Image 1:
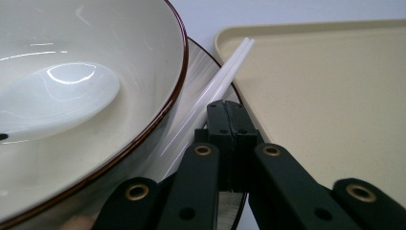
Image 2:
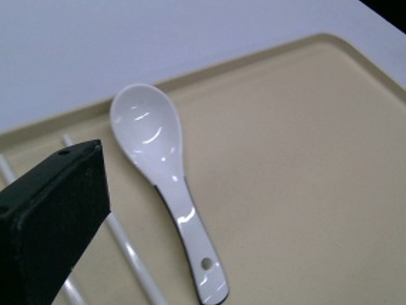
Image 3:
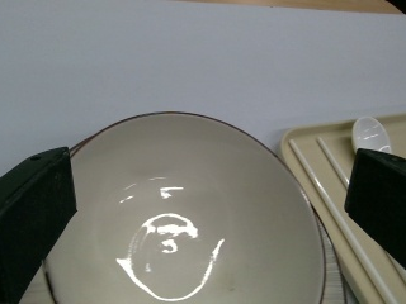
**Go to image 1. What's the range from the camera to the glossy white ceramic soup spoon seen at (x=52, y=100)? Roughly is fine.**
5 inches

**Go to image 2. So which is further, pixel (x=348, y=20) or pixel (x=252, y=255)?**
pixel (x=348, y=20)

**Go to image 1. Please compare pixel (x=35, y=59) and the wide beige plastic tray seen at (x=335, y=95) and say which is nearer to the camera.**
pixel (x=35, y=59)

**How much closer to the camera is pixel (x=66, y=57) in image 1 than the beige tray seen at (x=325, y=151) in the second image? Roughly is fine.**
4 inches

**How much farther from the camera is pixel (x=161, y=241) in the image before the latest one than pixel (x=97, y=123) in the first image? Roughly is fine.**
2 inches

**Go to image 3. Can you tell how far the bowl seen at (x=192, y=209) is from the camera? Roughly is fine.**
7 inches

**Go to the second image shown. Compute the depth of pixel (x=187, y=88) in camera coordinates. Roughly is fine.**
9 inches

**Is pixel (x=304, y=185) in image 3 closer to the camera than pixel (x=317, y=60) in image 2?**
yes

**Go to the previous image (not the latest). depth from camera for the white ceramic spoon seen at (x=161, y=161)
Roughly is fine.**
7 inches

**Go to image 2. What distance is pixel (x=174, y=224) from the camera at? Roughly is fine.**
7 inches

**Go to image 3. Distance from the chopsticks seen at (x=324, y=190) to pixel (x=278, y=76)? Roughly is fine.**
6 inches

